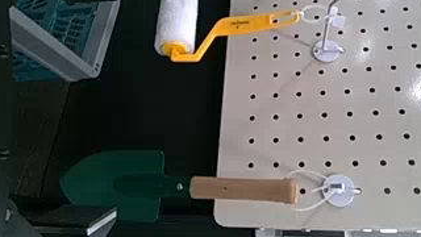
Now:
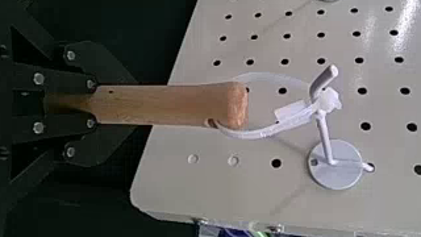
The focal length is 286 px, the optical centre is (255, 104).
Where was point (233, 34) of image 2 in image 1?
[260, 93]
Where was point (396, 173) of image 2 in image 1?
[374, 193]
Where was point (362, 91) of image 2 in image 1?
[352, 138]
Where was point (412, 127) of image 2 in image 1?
[383, 162]
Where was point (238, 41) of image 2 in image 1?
[264, 99]
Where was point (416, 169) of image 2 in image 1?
[385, 190]
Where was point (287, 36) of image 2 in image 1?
[299, 94]
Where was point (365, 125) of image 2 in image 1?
[355, 163]
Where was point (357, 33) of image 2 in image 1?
[347, 91]
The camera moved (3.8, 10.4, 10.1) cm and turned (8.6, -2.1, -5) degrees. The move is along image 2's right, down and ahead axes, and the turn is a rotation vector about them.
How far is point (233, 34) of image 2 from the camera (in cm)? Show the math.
Same point in image 1: (260, 93)
Lens distortion: small
With the camera's turn undone = (260, 93) rotated by (-8.6, 2.1, 5) degrees = (270, 137)
Parallax in y = 137 - 34 = 103 px
Pixels from centre = 137 - 104 = 33 px
Depth = (focal length * move down - pixels from centre * move ahead) / parallax = (286 * 10.4 - 33 * 10.1) / 103 = (2974.4 - 333.3) / 103 = 2641.1 / 103 = 25.6 cm
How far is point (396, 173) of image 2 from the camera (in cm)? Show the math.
Same point in image 1: (374, 193)
Lens distortion: small
With the camera's turn undone = (374, 193) rotated by (-8.6, 2.1, 5) degrees = (384, 256)
Parallax in y = 256 - 173 = 83 px
Pixels from centre = 256 - 104 = 152 px
Depth = (focal length * move down - pixels from centre * move ahead) / parallax = (286 * 10.4 - 152 * 10.1) / 83 = (2974.4 - 1535.2) / 83 = 1439.2 / 83 = 17.3 cm
